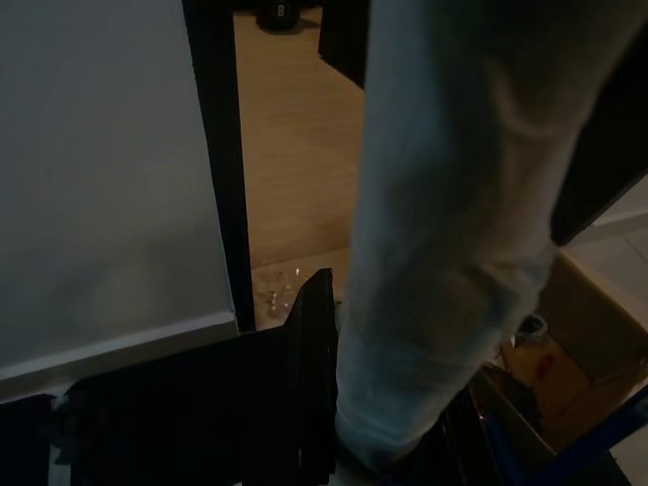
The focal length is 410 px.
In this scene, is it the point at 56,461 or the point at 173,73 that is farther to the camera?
the point at 56,461

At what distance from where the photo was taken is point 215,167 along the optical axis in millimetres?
448

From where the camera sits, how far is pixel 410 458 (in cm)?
6.7

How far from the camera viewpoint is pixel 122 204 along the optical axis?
447mm

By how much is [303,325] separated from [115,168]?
1.307 feet

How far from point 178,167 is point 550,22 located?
0.44 metres

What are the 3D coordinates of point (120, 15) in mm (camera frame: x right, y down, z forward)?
(-151, -168, 308)

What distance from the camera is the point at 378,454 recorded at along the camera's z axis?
0.215 feet

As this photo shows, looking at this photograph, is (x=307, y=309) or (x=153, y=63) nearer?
(x=307, y=309)

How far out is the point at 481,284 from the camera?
5.5 centimetres

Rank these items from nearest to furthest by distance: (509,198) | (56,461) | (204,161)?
(509,198), (204,161), (56,461)

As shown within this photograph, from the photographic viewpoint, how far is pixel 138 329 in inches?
26.15

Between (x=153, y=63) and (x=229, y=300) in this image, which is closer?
(x=153, y=63)

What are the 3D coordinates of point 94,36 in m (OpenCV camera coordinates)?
(-0.174, -0.155, 0.313)

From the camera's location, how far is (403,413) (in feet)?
0.20

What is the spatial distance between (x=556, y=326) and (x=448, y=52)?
92.2cm

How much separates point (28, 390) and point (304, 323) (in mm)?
785

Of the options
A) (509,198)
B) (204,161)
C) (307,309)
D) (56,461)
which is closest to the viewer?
(509,198)

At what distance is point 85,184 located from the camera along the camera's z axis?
41.2 cm

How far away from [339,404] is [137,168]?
414 millimetres

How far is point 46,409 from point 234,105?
60.1 cm

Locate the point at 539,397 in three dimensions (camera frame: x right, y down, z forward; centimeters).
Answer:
(40.6, 29.6, 77.4)

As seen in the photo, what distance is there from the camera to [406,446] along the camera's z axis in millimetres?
65
